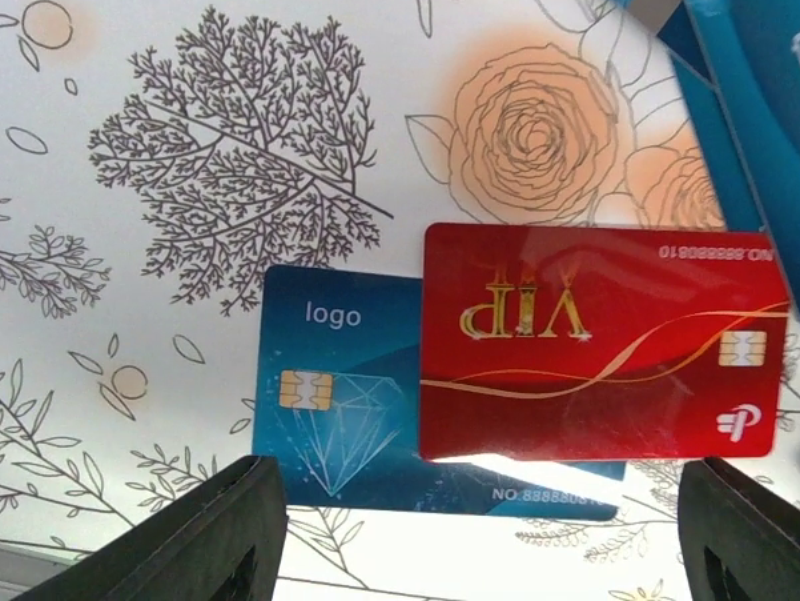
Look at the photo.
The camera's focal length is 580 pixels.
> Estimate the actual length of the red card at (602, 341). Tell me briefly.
In real life, the red card at (602, 341) is about 85 mm long.
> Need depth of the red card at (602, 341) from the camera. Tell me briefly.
Relative to the camera, the red card at (602, 341) sits at a depth of 131 mm.
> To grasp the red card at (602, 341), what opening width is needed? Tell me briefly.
Measured across, the red card at (602, 341) comes to 53 mm.
